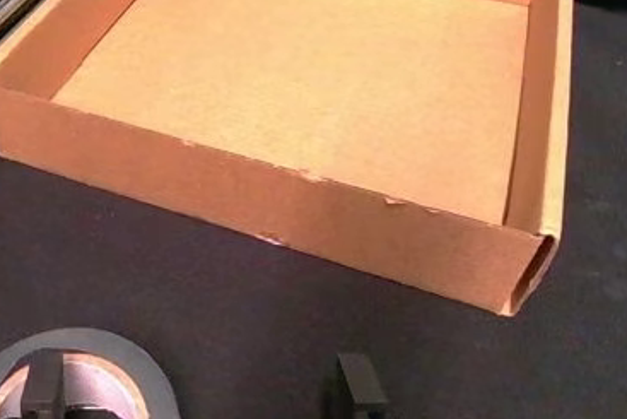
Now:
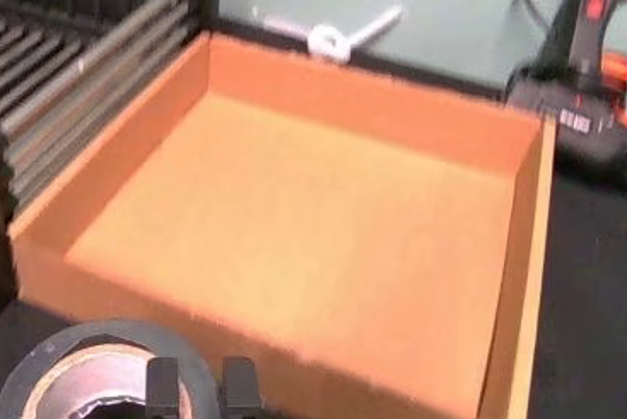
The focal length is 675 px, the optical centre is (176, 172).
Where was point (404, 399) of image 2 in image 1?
[425, 209]
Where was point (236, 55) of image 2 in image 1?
out of view
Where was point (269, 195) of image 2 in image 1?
[261, 38]
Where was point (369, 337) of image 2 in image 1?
[380, 168]
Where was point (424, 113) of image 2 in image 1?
out of view
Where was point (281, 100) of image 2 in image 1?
out of view
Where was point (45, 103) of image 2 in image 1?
out of view
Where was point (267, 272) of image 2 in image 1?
[264, 112]
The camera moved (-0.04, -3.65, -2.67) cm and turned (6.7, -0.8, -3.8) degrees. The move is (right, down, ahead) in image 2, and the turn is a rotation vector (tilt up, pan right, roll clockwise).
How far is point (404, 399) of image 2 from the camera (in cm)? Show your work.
Same point in image 1: (425, 209)
Lens distortion: small
Corrected for the turn = (425, 209) rotated by (-6.7, 0.8, 3.8) degrees = (434, 307)
Parallax in y = 307 − 399 = -92 px
Pixels from centre = 307 − 172 = 135 px
Depth = (focal length × move down − pixels from centre × move ahead) / parallax = (675 × (-3.65) − 135 × (-2.67)) / (-92) = (-2463.75 − (-360.45)) / (-92) = -2103.3 / (-92) = 22.9 cm
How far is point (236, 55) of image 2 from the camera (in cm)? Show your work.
Same point in image 1: out of view, so can't triangulate
Estimated depth ≈ 42.0 cm
